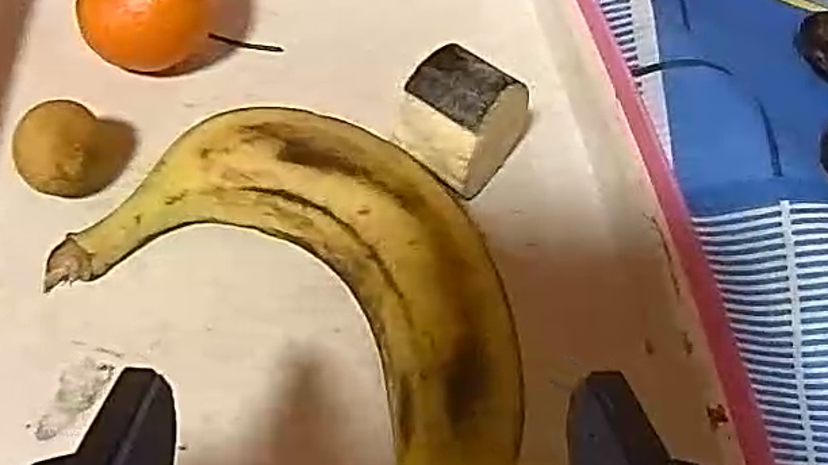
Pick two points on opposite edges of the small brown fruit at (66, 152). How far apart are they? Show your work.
Real size: about 2.4 cm
Edges: (48, 195), (87, 107)
Apparent size = sqrt((87 - 48)^2 + (195 - 107)^2) = 96 px
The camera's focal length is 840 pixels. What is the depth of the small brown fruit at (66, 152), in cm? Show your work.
Depth = focal length * real size / apparent size = 840 * 2.4 / 96 = 21.0 cm
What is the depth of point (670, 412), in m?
0.188
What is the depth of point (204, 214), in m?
0.199
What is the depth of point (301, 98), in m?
0.241
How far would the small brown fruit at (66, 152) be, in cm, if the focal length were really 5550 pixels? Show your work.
Depth = focal length * real size / apparent size = 5550 * 2.4 / 96 = 138.8 cm
